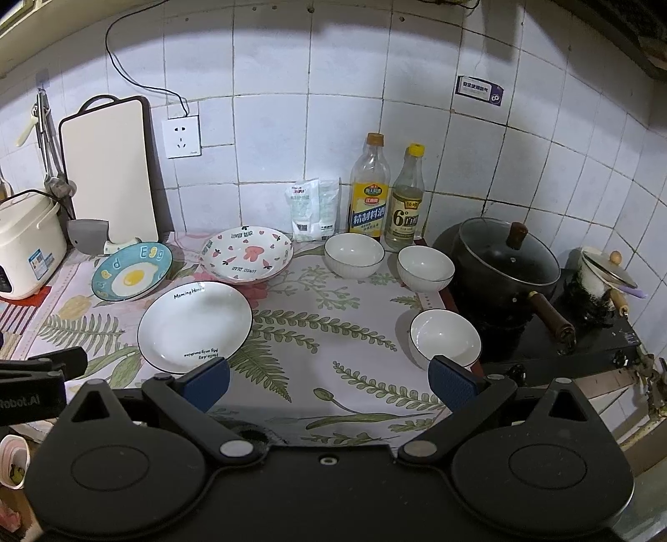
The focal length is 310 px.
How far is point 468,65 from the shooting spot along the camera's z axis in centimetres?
47.3

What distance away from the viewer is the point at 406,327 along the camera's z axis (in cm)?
53.9

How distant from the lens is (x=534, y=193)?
0.674m

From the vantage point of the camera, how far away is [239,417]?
41.4 centimetres

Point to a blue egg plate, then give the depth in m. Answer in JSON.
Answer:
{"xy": [132, 278], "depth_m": 0.581}

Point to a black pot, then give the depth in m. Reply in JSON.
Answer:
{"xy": [507, 262], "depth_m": 0.526}

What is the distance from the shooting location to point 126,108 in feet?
1.569

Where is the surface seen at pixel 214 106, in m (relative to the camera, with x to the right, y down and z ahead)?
(-0.237, -0.380, 0.528)

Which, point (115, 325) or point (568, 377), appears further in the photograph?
point (568, 377)

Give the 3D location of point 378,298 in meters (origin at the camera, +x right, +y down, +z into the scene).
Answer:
(0.097, 0.018, 0.589)

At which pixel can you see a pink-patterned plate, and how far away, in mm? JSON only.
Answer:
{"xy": [246, 254], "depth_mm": 664}

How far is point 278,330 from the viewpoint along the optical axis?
51.6 cm

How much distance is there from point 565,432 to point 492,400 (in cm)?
2.4

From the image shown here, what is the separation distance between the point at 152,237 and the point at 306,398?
1.777 feet

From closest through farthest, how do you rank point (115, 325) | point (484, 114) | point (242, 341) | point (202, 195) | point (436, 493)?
point (436, 493) < point (242, 341) < point (115, 325) < point (484, 114) < point (202, 195)

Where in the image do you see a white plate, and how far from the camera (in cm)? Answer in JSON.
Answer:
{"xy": [195, 326], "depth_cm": 50.4}

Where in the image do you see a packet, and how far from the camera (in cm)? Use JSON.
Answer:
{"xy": [312, 208], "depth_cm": 66.6}

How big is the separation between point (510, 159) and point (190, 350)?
806 mm

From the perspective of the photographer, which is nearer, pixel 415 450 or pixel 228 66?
pixel 415 450

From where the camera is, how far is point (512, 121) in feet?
1.805

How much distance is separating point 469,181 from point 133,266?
32.37 inches

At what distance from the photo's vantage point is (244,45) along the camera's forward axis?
17.61 inches
